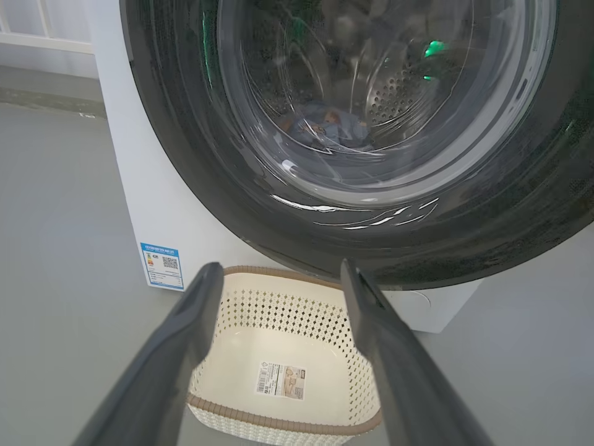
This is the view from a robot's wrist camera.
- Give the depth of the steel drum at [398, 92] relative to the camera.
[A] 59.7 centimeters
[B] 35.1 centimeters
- B
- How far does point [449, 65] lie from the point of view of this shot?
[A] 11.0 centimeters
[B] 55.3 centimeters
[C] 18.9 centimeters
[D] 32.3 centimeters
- D
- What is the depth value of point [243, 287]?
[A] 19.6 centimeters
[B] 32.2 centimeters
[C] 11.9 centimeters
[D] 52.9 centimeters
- D
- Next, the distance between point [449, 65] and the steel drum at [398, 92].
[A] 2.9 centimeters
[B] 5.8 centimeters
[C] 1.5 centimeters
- B
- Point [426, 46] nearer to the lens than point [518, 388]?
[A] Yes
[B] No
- A
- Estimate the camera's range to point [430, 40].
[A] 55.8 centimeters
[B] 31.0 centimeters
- B
